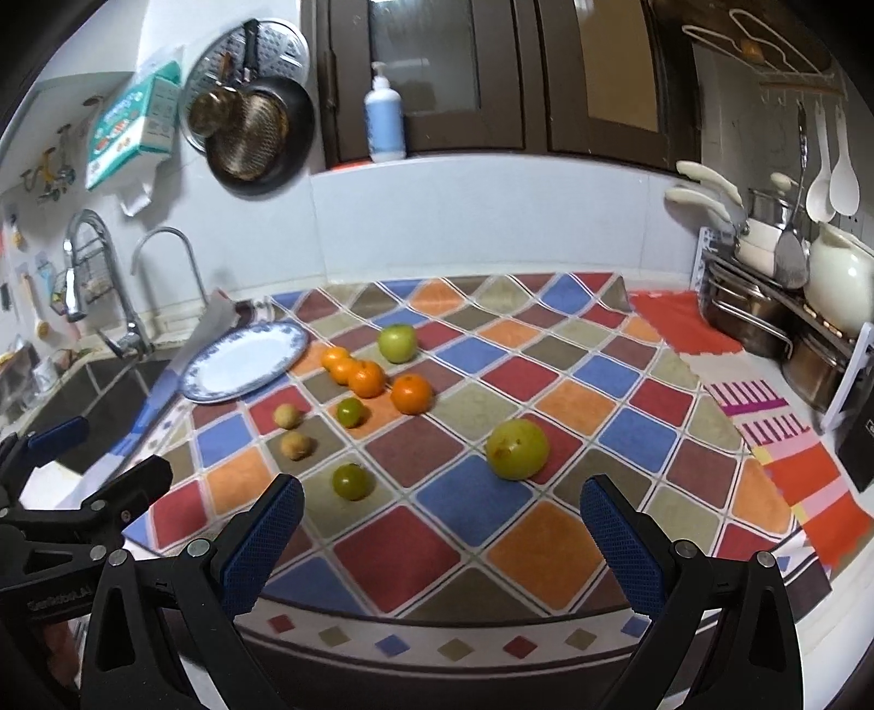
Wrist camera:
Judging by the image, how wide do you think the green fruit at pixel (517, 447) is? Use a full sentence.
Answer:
Side to side, the width of the green fruit at pixel (517, 447) is about 4.8 cm.
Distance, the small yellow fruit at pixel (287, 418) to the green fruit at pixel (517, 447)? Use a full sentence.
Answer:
In the real scene, the small yellow fruit at pixel (287, 418) and the green fruit at pixel (517, 447) are separated by 22.7 cm, point to point.
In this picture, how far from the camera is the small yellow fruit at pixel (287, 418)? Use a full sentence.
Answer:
In this image, the depth of the small yellow fruit at pixel (287, 418) is roughly 31.7 cm.
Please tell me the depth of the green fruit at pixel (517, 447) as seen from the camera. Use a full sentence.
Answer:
The distance from the camera to the green fruit at pixel (517, 447) is 23.8 cm.
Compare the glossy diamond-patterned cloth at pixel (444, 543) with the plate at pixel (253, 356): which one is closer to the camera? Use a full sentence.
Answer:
Comparing the glossy diamond-patterned cloth at pixel (444, 543) and the plate at pixel (253, 356), the smaller distance from the camera belongs to the glossy diamond-patterned cloth.
